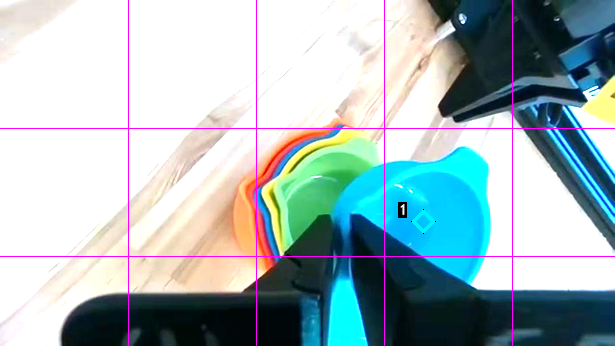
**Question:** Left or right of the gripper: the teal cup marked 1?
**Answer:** right

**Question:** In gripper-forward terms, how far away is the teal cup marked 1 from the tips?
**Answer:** about 18mm

